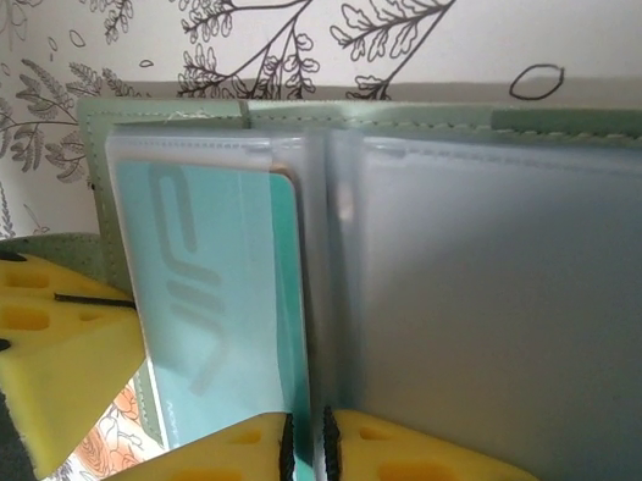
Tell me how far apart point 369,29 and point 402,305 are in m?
0.042

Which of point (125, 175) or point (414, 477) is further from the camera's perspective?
point (125, 175)

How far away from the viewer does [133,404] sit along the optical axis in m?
0.159

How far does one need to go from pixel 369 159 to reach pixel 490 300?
0.084ft

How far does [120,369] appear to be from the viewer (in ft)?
0.390

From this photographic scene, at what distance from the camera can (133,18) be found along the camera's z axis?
10.4cm

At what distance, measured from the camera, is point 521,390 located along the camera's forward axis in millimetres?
64

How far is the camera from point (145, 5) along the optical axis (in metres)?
0.101

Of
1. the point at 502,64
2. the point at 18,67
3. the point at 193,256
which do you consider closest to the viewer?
the point at 502,64

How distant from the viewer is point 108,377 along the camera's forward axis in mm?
115

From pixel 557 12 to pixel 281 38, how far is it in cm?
4.3

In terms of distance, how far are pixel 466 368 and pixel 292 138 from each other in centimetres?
4.3

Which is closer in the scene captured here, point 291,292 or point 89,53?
point 291,292

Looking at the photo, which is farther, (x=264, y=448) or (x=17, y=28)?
(x=17, y=28)

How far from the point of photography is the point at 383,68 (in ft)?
0.239

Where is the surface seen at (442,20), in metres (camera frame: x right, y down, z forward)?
(0.017, -0.030, 0.066)

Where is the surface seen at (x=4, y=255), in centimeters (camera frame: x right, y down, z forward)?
(-8.7, 0.4, 12.7)

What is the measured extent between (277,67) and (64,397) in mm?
84

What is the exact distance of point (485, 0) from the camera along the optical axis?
6.2 cm

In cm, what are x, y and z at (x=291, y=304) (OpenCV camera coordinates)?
(-0.5, 1.1, 8.2)

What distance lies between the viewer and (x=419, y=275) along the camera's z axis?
0.069 metres

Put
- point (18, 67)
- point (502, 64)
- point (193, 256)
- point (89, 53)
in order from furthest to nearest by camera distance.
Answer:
point (18, 67) > point (89, 53) > point (193, 256) > point (502, 64)
